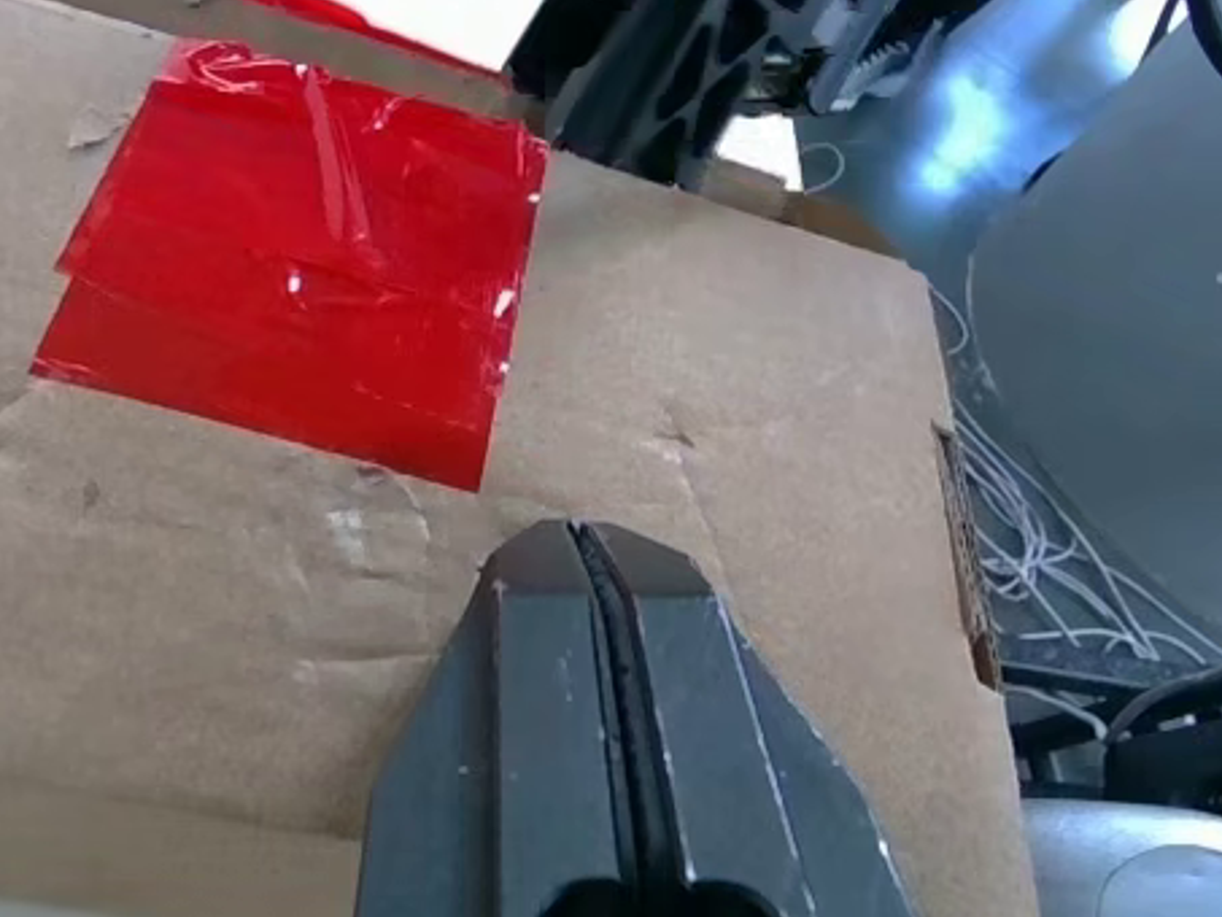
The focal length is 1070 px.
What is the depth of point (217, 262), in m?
0.112
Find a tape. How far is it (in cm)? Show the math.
Location: (303, 254)
Endpoints: (93, 196), (516, 313)
Span in pixels = sqrt((516 - 93)**2 + (313 - 196)**2) = 439 px
Physical span ~ 4.8 cm
Distance from the camera = focal length * physical span / span in pixels = 1070 * 4.8 / 439 = 11.7 cm
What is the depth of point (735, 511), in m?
0.117
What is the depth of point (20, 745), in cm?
8.5
